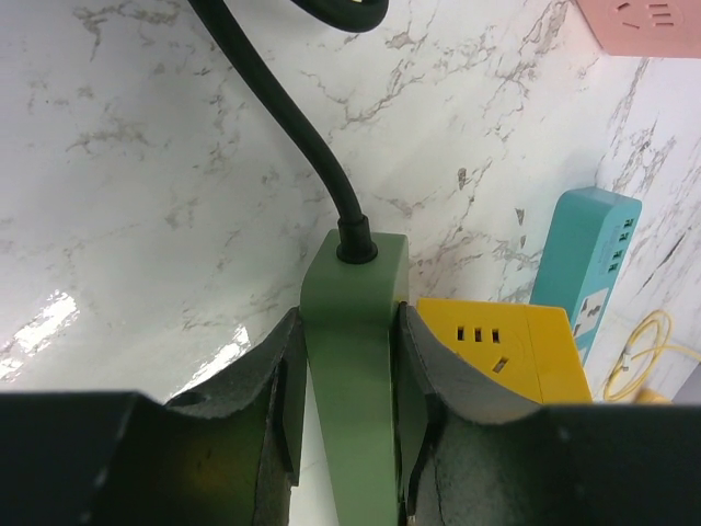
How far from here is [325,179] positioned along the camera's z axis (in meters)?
0.132

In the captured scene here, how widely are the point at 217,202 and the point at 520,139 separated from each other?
0.159 meters

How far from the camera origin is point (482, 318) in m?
0.179

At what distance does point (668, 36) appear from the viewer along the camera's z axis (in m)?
0.194

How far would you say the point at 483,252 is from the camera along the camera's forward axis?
24.1 centimetres

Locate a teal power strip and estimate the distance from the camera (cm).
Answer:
[592, 263], 25.9 cm

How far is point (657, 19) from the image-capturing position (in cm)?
18.7

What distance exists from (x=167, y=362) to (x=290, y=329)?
61mm

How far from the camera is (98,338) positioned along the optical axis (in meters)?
0.135

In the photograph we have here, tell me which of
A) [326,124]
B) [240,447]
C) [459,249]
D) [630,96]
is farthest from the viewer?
[630,96]

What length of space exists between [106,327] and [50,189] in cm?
4.6

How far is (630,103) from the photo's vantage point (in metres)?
0.272

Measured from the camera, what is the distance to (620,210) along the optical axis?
0.254 meters

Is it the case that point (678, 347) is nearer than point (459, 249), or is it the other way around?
point (459, 249)

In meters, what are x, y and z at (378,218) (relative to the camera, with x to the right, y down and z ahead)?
(0.009, -0.020, 0.184)

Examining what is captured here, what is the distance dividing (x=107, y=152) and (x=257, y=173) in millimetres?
45

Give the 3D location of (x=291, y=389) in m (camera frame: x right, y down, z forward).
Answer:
(-0.016, 0.031, 0.108)

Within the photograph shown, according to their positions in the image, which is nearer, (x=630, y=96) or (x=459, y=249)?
(x=459, y=249)
